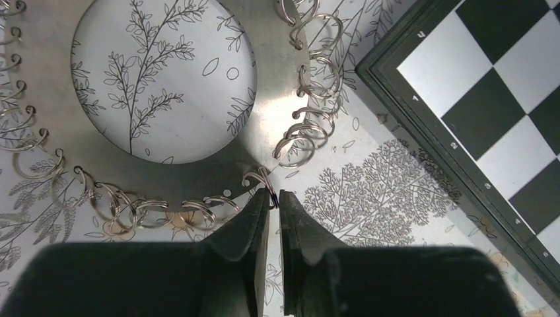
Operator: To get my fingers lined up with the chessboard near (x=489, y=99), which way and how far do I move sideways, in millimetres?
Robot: 109 to the right
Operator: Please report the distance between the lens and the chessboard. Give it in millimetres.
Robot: 144
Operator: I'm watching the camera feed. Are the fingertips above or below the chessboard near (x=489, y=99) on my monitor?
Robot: below
